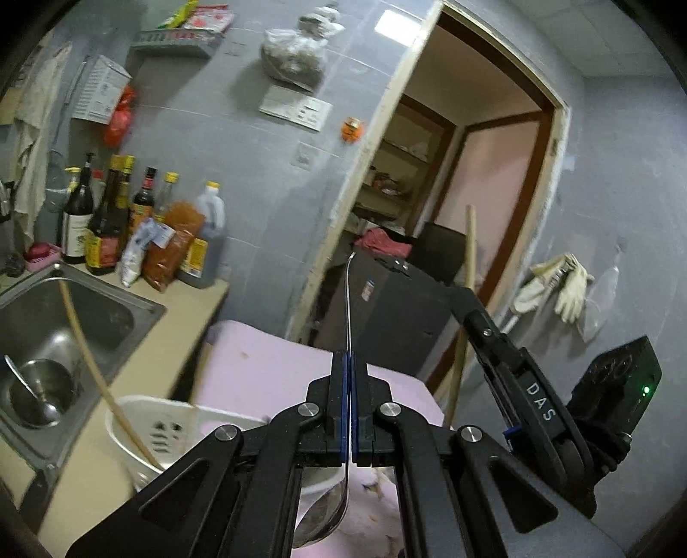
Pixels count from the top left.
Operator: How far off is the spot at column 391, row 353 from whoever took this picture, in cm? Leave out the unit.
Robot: 134.2
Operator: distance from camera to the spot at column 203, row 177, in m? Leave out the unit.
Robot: 0.569
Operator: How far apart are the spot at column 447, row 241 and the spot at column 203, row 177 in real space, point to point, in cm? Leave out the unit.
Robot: 128.3
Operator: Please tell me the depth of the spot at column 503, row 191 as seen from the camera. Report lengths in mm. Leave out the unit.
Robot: 1196
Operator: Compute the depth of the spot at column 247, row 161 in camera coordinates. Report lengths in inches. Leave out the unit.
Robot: 22.8
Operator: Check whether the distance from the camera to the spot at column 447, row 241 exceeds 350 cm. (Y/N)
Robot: N
